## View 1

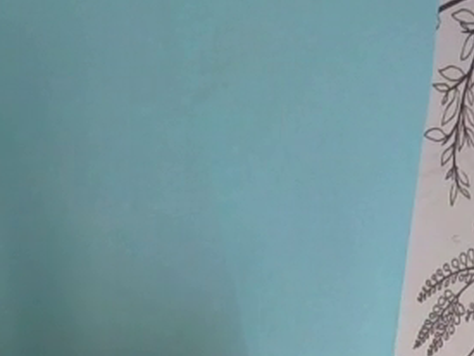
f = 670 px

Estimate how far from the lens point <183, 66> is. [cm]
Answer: 8.8 centimetres
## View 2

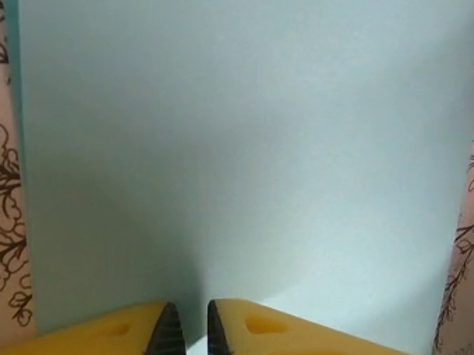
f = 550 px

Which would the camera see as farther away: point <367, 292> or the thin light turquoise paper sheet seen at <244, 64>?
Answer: Point <367, 292>
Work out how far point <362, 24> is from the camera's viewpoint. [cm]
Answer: 11.0 centimetres
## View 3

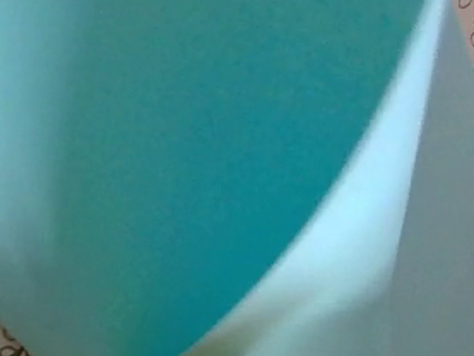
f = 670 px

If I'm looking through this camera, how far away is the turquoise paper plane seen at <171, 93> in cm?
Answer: 7.7 centimetres
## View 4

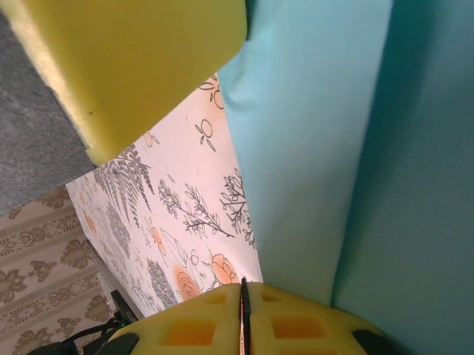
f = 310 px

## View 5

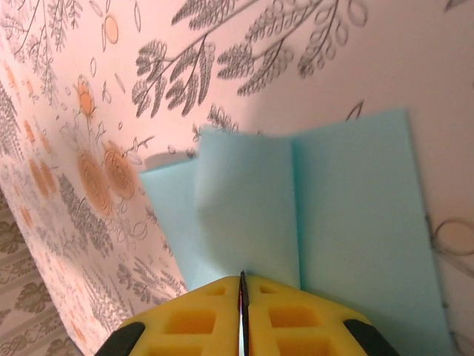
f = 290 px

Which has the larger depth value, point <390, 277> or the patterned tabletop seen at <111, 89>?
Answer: The patterned tabletop seen at <111, 89>
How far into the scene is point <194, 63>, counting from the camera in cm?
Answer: 8.1 centimetres
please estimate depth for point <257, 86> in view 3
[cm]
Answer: 8.2 centimetres
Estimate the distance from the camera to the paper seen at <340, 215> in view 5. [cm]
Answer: 6.5 centimetres
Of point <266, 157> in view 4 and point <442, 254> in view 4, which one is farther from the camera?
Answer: Point <266, 157> in view 4
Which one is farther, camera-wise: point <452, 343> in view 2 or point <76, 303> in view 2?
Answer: Point <452, 343> in view 2
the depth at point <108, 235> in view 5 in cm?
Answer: 18.6 centimetres
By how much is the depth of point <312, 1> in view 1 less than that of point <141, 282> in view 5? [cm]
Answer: 7.3 centimetres
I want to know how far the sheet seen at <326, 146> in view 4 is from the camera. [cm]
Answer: 5.9 centimetres
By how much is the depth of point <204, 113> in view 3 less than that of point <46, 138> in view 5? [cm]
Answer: 13.0 centimetres
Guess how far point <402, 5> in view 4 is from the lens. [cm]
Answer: 4.1 centimetres
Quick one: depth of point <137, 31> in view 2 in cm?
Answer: 7.8 centimetres
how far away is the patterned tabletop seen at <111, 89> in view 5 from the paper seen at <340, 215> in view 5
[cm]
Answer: 10.3 centimetres
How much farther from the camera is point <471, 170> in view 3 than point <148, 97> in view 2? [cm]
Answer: 6.4 centimetres
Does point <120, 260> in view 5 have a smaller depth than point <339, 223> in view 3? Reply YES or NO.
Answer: NO
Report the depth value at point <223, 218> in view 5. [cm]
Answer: 8.7 centimetres
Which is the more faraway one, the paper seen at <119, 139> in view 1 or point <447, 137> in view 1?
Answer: Point <447, 137> in view 1
